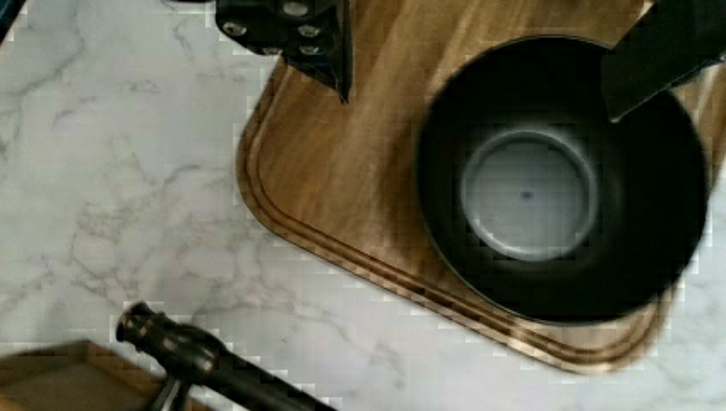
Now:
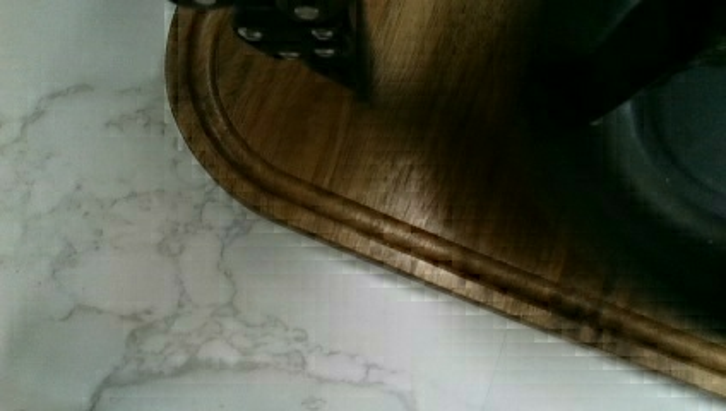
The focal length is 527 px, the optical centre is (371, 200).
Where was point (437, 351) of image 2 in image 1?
[358, 307]
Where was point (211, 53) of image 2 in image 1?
[256, 156]
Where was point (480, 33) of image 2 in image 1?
[388, 150]
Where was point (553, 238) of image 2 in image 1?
[416, 255]
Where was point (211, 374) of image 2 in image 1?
[248, 309]
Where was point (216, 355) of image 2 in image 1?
[251, 301]
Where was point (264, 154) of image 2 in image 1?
[278, 206]
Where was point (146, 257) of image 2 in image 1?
[220, 251]
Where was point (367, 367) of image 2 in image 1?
[323, 312]
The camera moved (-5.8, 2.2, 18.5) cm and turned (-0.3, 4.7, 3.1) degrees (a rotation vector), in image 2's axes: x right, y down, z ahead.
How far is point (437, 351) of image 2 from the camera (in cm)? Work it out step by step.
Same point in image 1: (358, 307)
Lens distortion: small
Without the rotation = (358, 307) rotated by (0.3, -4.7, -3.1) degrees = (320, 306)
Disparity in x = 320 − 437 = -117 px
Pixels from centre = 320 − 371 = -51 px
Depth = (focal length × move right − pixels from centre × move ahead) ÷ disparity = (527 × (-5.8) − (-51) × 18.5) ÷ (-117) = (-3056.6 − (-943.5)) ÷ (-117) = -2113.1 ÷ (-117) = 18.1 cm
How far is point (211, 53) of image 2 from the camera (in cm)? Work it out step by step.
Same point in image 1: (256, 156)
Lens distortion: small
Without the rotation = (256, 156) rotated by (0.3, -4.7, -3.1) degrees = (207, 160)
Disparity in y = 160 − 53 = 107 px
Pixels from centre = 160 − 200 = -40 px
Depth = (focal length × move down − pixels from centre × move ahead) ÷ disparity = (527 × 2.2 − (-40) × 18.5) ÷ 107 = (1159.4 − (-740)) ÷ 107 = 1899.4 ÷ 107 = 17.8 cm
